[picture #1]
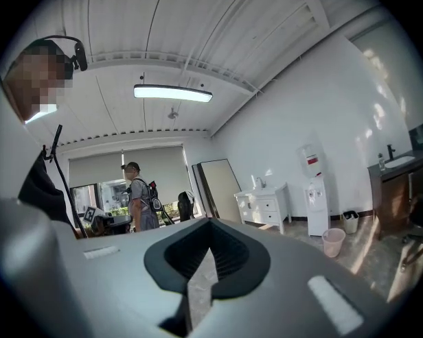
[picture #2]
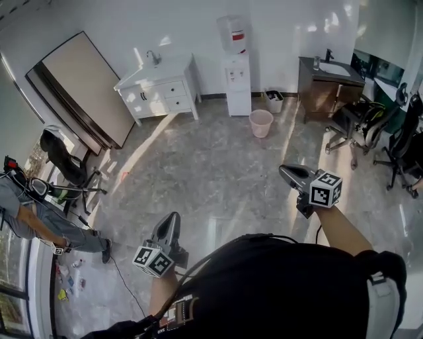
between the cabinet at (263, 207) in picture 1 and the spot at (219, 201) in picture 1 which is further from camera The spot at (219, 201) in picture 1
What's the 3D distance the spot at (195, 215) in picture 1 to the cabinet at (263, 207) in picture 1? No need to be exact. 1.9 m
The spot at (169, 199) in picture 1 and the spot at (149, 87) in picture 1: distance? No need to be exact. 2.6 m
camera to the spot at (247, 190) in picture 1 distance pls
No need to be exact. 2.5 m
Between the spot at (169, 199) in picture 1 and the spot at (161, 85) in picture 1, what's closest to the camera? The spot at (161, 85) in picture 1
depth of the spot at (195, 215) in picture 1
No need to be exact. 2.9 m
